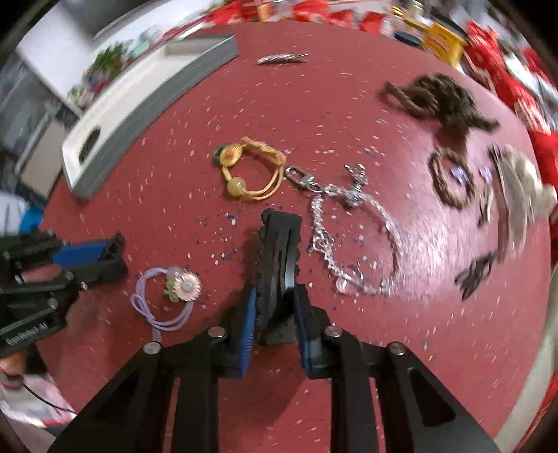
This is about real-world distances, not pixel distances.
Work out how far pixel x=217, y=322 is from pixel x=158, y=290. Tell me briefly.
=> I'd say 55 mm.
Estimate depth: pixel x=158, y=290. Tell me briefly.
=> Estimated at 146 mm.
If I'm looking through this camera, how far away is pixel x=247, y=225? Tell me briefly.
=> The camera is 149 mm from pixel x=247, y=225.
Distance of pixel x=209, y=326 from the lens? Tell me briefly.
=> Depth: 134 mm.
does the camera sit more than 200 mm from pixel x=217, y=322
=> No
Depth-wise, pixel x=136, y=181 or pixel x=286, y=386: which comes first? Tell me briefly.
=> Pixel x=286, y=386, by the look of it.
